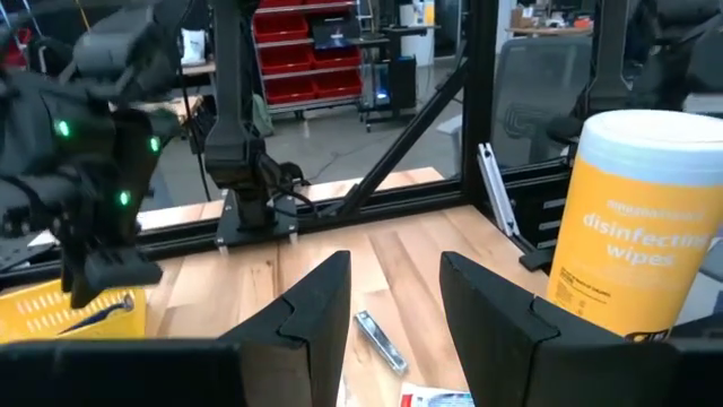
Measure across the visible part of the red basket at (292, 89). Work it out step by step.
Real size ~ 55.9 cm
Edge pixels: (265, 93), (313, 87)
Apparent size = sqrt((313 - 265)**2 + (93 - 87)**2) = 48 px
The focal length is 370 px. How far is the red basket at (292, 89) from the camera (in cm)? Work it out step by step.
Distance from the camera = focal length * real size / apparent size = 370 * 55.9 / 48 = 430.9 cm
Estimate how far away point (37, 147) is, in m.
0.258
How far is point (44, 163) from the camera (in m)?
0.267
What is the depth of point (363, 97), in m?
4.107
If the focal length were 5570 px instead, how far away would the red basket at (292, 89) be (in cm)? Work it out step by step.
Distance from the camera = focal length * real size / apparent size = 5570 * 55.9 / 48 = 6486.7 cm
